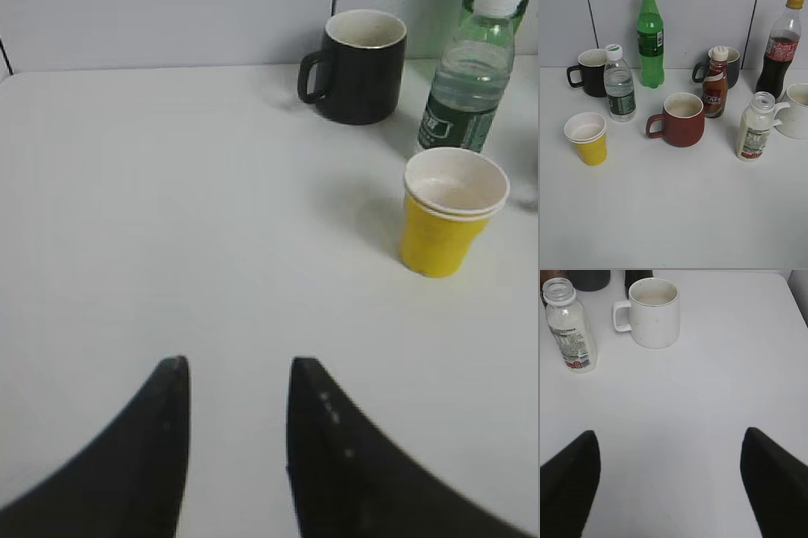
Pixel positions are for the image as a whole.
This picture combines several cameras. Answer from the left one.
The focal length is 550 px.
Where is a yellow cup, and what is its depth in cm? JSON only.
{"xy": [450, 212], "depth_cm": 38.3}
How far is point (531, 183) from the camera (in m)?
0.511
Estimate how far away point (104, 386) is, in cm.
38.0
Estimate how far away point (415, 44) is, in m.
0.670
